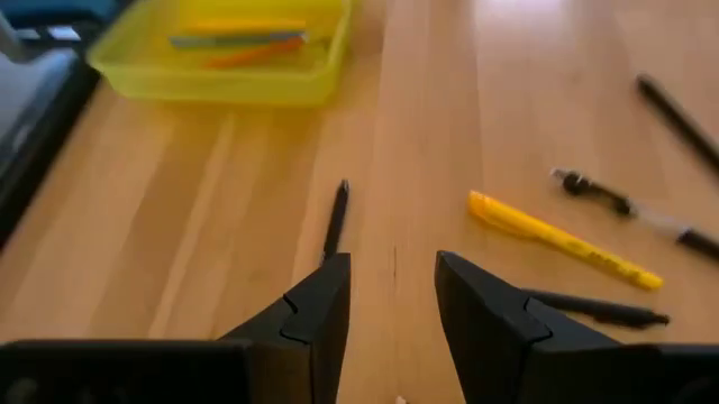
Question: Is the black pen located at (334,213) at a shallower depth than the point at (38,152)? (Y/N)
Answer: Y

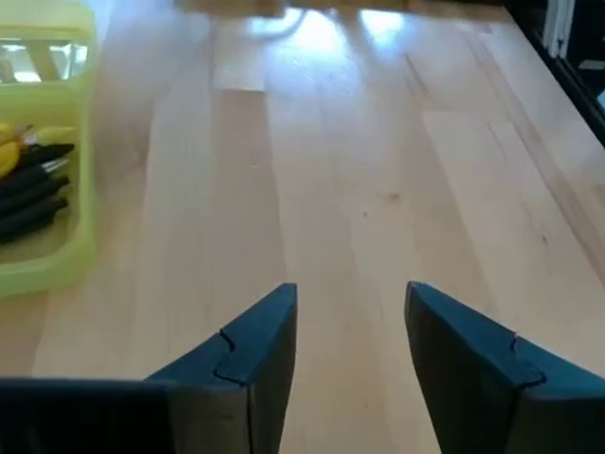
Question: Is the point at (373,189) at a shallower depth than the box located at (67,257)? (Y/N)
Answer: N

